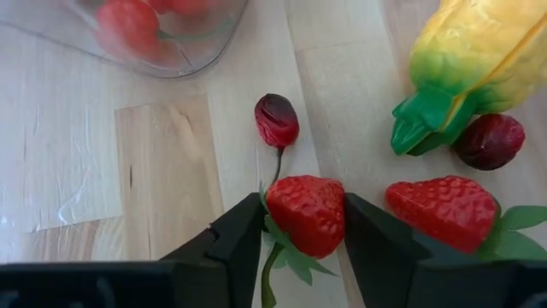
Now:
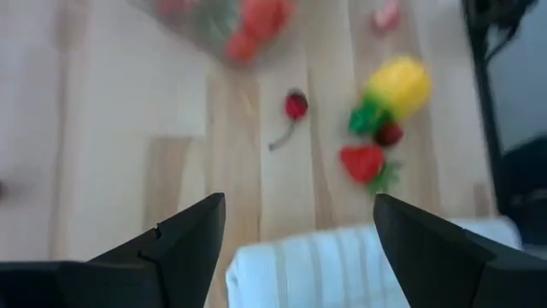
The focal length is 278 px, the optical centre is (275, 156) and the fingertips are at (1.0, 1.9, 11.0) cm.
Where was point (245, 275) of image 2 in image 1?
out of view
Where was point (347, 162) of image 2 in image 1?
[409, 213]
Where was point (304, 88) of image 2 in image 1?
[294, 85]
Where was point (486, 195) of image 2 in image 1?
out of view
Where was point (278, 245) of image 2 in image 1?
out of view
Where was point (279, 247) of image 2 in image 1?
out of view
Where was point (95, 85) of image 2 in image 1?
out of view
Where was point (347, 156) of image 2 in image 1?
[405, 202]
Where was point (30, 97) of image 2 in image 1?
out of view
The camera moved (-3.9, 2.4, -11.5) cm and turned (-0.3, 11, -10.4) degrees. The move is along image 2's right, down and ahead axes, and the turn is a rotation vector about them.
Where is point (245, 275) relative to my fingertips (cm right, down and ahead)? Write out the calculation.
Match in image 1: out of view, so can't triangulate
Depth ≈ 18.0 cm
Right of the camera = (x − centre x) × depth ÷ focal length = (245 − 275) × 18.0 ÷ 278 = -1.9 cm
Down from the camera = (y − centre y) × depth ÷ focal length = (275 − 156) × 18.0 ÷ 278 = 7.7 cm
From the fingertips = (right, down, depth) − fingertips = (-1.9, 7.7, 18.0) − (1.0, 1.9, 11.0) = (-2.9, 5.8, 7.0) cm
Between the fingers? no
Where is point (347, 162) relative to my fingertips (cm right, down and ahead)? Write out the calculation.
Match in image 1: (409, 213)
Lens distortion: small
Corrected for the turn = (409, 213) rotated by (0.3, -11, 10.4) degrees = (337, 225)
Shift in y = 225 − 162 = 63 px
Pixels from centre = 225 − 156 = 69 px
Depth = (focal length × move down − pixels from centre × move ahead) ÷ shift = (278 × 2.4 − 69 × (-11.5)) ÷ 63 = (667.2 − (-793.5)) ÷ 63 = 1460.7 ÷ 63 = 23.2 cm
Right of the camera = (x − centre x) × depth ÷ focal length = (347 − 275) × 23.2 ÷ 278 = 6.0 cm
Down from the camera = (y − centre y) × depth ÷ focal length = (162 − 156) × 23.2 ÷ 278 = 0.5 cm
From the fingertips = (right, down, depth) − fingertips = (6.0, 0.5, 23.2) − (1.0, 1.9, 11.0) = (5.0, -1.4, 12.2) cm
Between the fingers? no
